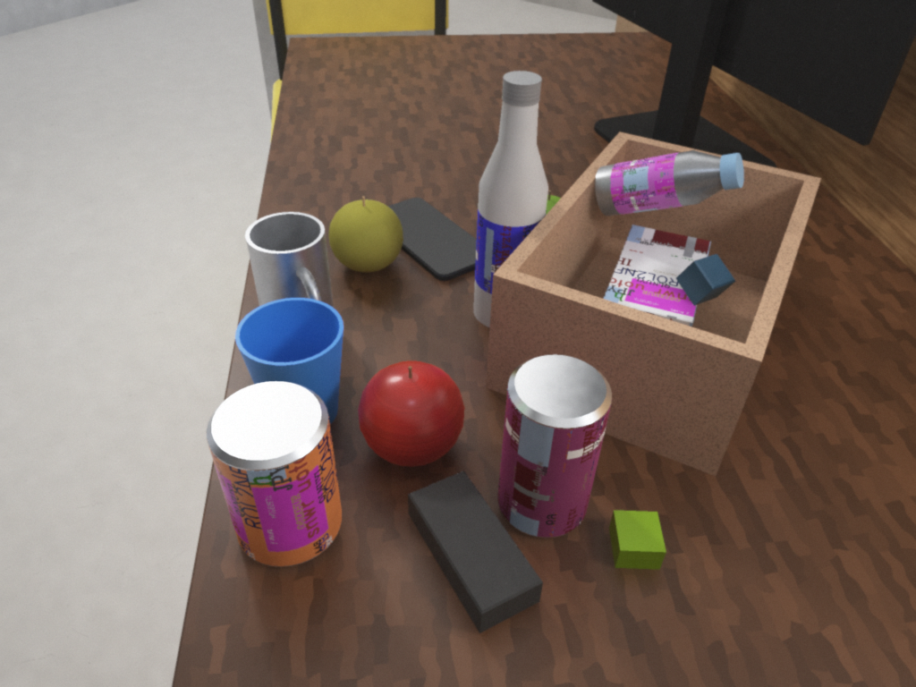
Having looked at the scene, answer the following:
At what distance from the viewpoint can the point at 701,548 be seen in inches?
19.83

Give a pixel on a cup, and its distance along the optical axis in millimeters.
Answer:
(294, 341), 587 millimeters

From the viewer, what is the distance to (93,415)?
1500 mm

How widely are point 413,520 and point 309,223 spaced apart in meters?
0.277

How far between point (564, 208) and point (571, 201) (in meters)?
0.015

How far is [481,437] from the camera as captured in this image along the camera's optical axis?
1.898ft

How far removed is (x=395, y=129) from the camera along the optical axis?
102.3 cm

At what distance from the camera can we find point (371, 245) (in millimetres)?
706

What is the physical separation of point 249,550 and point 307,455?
0.339ft

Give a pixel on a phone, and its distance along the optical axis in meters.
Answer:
(435, 240), 0.787 meters

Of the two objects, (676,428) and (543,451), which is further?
(676,428)

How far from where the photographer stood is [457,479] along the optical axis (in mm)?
513

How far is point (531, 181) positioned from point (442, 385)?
192 millimetres

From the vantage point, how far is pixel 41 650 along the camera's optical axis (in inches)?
44.03

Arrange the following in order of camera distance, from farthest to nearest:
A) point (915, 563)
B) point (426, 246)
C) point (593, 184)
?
point (426, 246) → point (593, 184) → point (915, 563)

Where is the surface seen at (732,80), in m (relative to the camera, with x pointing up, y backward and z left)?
(0.419, -1.136, -0.438)

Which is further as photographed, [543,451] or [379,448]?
[379,448]

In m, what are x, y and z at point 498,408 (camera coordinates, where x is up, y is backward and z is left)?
(-0.055, -0.604, -0.035)

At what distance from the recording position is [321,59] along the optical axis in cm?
123.3
